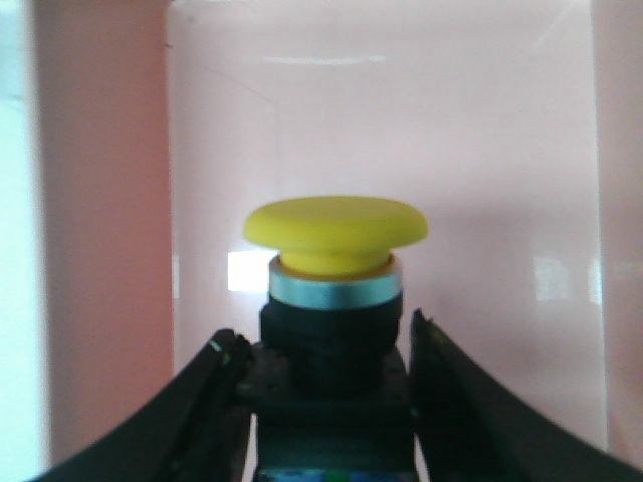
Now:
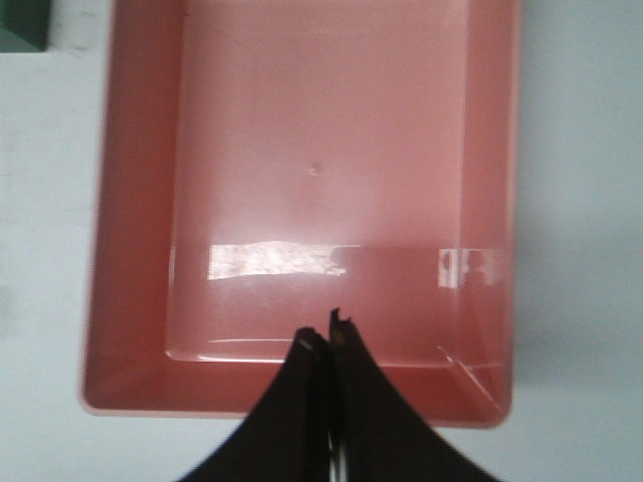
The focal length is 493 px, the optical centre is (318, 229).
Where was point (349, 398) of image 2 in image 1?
on the gripper
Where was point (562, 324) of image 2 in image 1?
out of view
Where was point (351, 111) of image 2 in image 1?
[431, 190]
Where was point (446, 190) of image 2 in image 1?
[580, 309]
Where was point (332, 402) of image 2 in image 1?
on the gripper
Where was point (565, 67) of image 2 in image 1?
out of view
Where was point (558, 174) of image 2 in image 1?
out of view
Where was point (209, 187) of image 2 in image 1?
[224, 300]
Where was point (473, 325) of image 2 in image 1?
out of view
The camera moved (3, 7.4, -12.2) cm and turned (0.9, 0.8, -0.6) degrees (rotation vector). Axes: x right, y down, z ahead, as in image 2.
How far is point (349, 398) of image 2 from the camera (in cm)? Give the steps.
In image 1: it moves with the camera, so can't triangulate
Depth ≈ 8.2 cm
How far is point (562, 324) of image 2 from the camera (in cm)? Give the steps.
In image 1: out of view, so can't triangulate
Depth ≈ 36.2 cm
